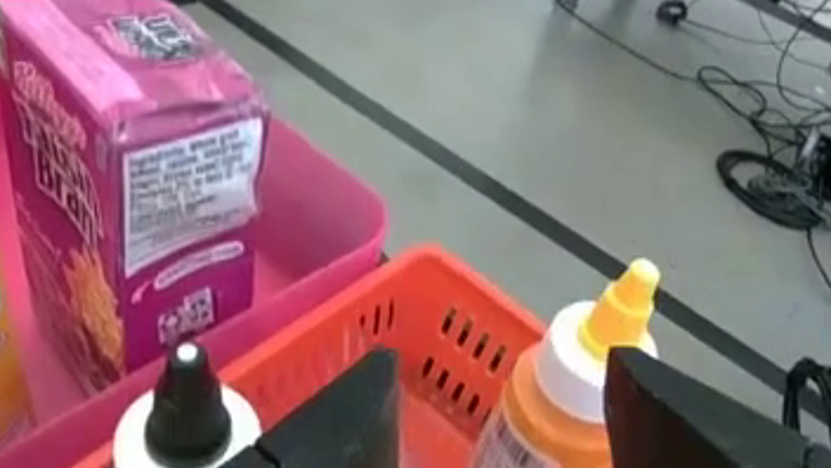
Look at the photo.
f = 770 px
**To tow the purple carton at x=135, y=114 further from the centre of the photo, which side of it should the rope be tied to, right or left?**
Left

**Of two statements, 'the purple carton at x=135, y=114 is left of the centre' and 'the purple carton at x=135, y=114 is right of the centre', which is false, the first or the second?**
The second

